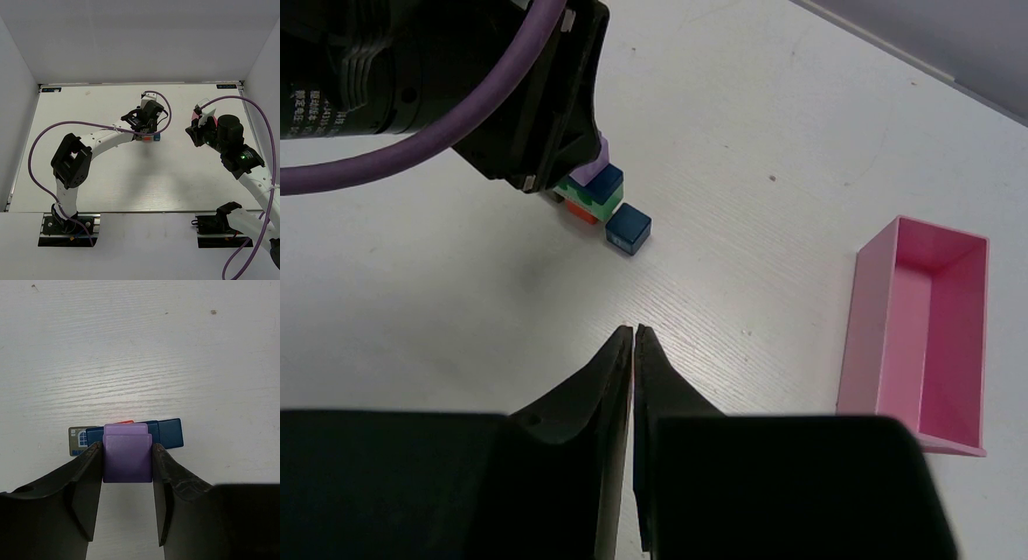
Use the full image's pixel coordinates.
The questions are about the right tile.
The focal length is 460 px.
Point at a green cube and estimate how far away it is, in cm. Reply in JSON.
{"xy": [586, 196], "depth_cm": 36.6}
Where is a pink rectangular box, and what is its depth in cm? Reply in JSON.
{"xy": [917, 333], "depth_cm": 39.9}
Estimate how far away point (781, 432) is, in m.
0.034
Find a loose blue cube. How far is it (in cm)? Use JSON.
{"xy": [628, 226], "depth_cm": 39.3}
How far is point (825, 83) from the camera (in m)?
0.487
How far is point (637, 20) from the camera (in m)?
0.504
